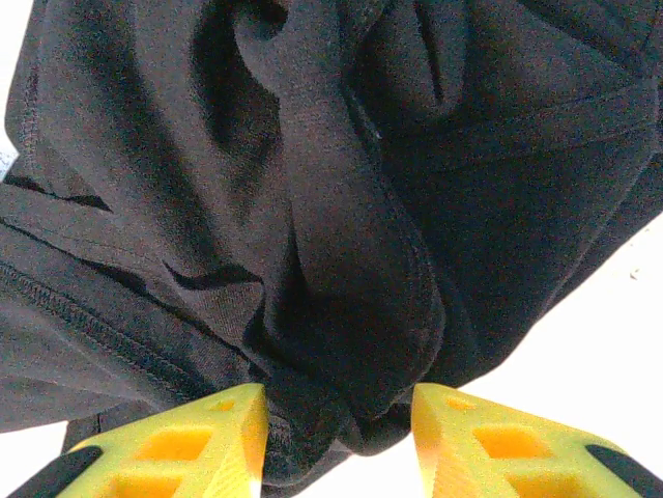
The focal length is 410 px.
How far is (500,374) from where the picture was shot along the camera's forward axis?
6.42 inches

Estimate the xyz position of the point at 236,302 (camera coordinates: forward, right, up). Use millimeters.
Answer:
(125, -30, -15)

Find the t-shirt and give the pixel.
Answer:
(352, 311)

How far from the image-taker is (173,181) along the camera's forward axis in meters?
0.117

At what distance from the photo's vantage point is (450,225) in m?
0.131

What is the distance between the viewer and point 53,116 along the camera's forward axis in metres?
0.114

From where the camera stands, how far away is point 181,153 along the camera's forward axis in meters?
0.115

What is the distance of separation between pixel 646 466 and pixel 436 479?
12.8 centimetres

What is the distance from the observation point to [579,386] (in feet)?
0.509

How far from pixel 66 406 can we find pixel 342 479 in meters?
0.133

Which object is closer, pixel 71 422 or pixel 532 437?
pixel 532 437

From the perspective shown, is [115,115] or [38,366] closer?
[115,115]

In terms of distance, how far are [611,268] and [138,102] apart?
0.173 metres

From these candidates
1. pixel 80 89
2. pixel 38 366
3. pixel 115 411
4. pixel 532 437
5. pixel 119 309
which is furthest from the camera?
pixel 115 411

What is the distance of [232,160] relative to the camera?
0.366 feet

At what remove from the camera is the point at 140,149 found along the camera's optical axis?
11.5 centimetres

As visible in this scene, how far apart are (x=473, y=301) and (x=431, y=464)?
0.214ft

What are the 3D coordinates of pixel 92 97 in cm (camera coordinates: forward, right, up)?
(11.1, -6.6, 4.3)
